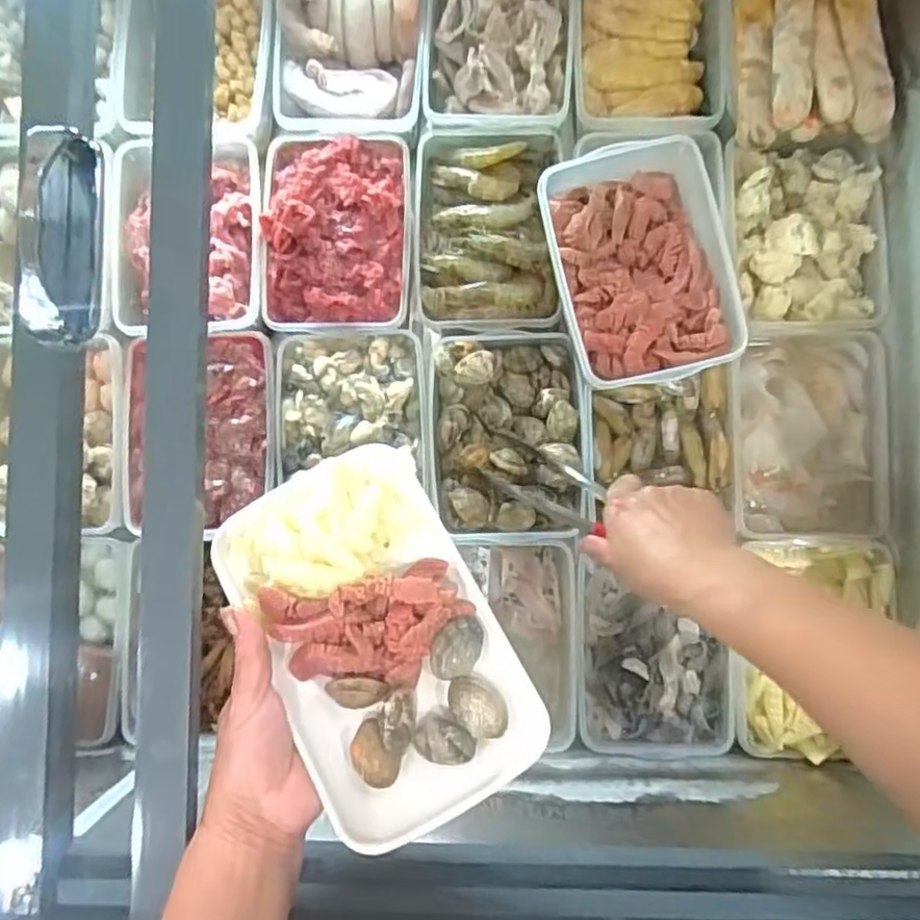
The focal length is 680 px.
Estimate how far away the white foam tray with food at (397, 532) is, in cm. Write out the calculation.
Opposite edges: (293, 474), (462, 814)
Physical size ≈ 22.4 cm
Apparent size = sqrt((462 - 293)^2 + (814 - 474)^2) = 380 px
Distance = focal length * physical size / apparent size = 680 * 22.4 / 380 = 40.1 cm
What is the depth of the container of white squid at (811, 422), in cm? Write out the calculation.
Opposite edges: (811, 334), (811, 535)
Physical size ≈ 17.4 cm
Apparent size = 535 - 334 = 201 px
Distance = focal length * physical size / apparent size = 680 * 17.4 / 201 = 58.9 cm
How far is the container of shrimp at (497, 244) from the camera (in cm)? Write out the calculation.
Opposite edges: (490, 134), (490, 331)
Physical size ≈ 17.4 cm
Apparent size = 331 - 134 = 197 px
Distance = focal length * physical size / apparent size = 680 * 17.4 / 197 = 60.1 cm
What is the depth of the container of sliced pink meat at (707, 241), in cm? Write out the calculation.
Opposite edges: (615, 144), (674, 382)
Physical size ≈ 20.0 cm
Apparent size = sqrt((674 - 615)^2 + (382 - 144)^2) = 245 px
Distance = focal length * physical size / apparent size = 680 * 20.0 / 245 = 55.5 cm
